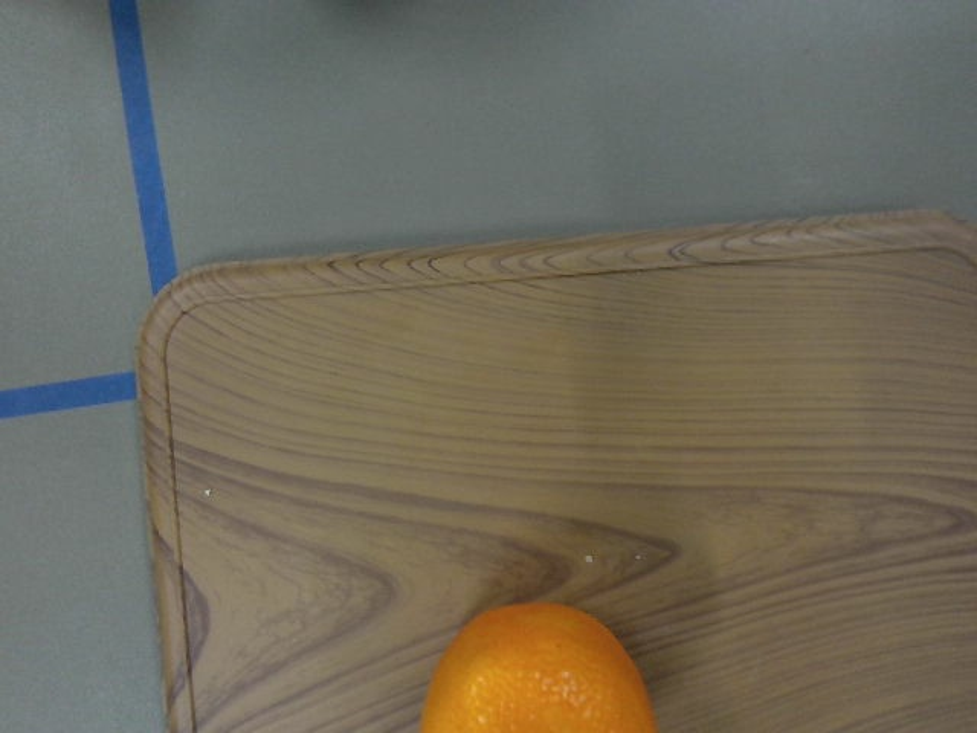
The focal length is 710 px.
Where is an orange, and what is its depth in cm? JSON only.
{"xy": [530, 668], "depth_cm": 20.1}
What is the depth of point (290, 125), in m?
0.25
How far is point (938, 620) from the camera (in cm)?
24.1
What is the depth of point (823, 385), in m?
0.24
